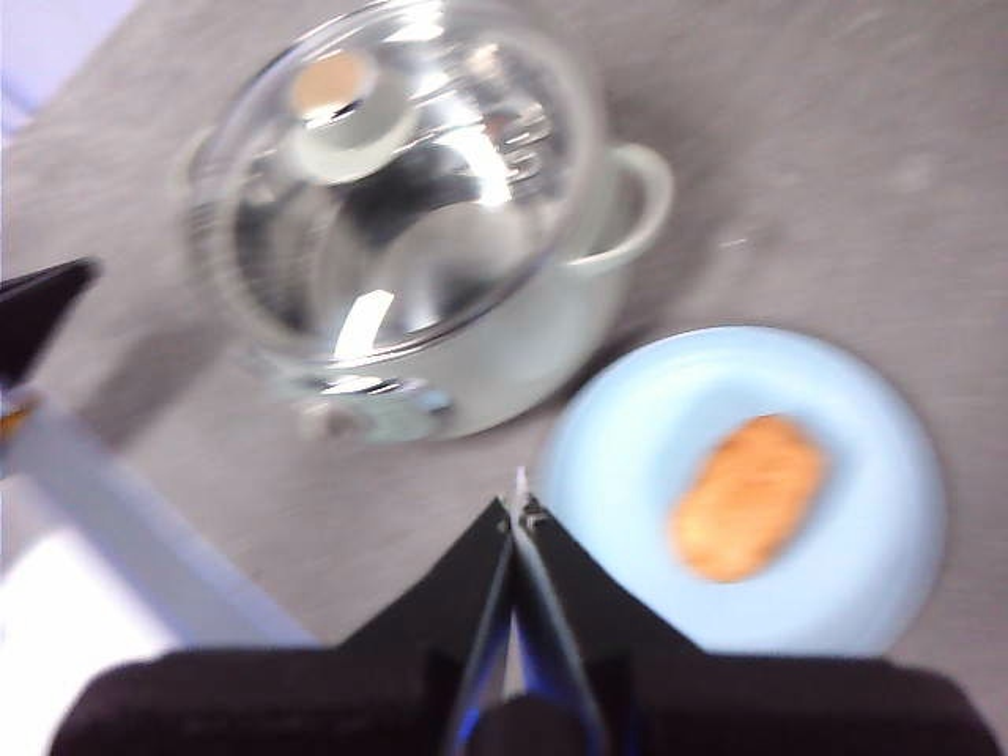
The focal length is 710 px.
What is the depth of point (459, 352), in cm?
35.3
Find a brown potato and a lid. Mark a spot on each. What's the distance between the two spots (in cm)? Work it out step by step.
Brown potato: pixel (747, 503), depth ≈ 35.0 cm
Lid: pixel (478, 122), depth ≈ 46.3 cm
Difference in the image plane ≈ 26.7 cm
Depth difference = 46.3 - 35.0 = 11.3 cm
Distance = sqrt(difference in the image plane^2 + depth difference^2) = sqrt(26.7^2 + 11.3^2) = 29.0 cm
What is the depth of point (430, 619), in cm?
8.5
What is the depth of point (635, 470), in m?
0.42
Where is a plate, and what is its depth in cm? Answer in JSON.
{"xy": [848, 581], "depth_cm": 37.1}
